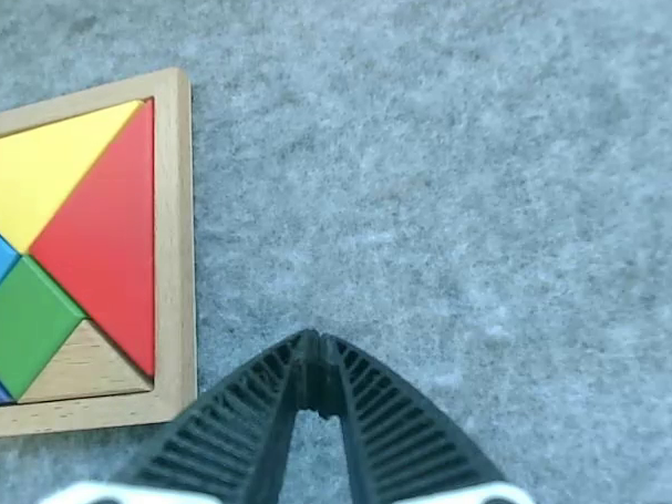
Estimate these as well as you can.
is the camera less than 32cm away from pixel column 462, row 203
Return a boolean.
true
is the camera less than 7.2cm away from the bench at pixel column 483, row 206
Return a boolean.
false
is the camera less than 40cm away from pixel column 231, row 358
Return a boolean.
true
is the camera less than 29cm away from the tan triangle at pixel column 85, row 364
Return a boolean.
true
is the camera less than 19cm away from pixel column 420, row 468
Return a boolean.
true
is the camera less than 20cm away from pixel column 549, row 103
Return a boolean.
true
